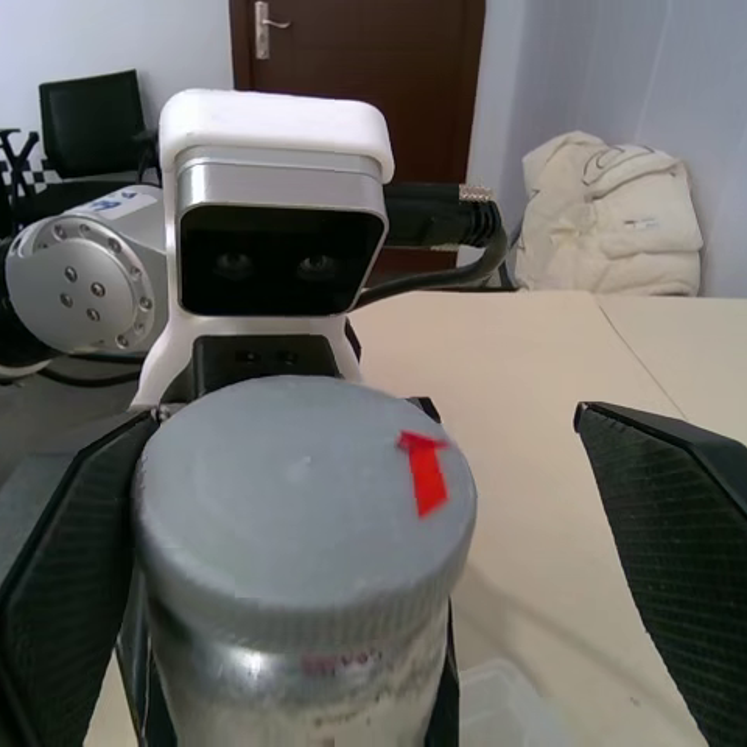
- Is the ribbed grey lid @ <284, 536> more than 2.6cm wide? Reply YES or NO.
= YES
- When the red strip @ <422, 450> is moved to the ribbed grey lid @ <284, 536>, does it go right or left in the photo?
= left
